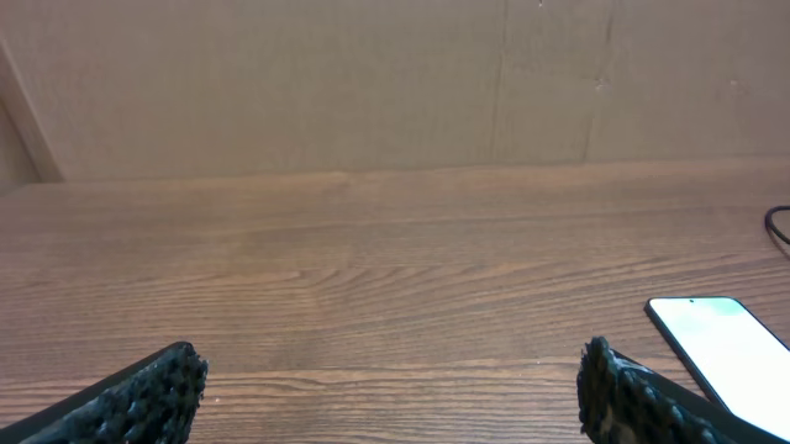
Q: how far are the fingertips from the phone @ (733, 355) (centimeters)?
Approx. 31.6 cm
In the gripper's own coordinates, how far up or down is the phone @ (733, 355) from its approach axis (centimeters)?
Down: 14.0 cm
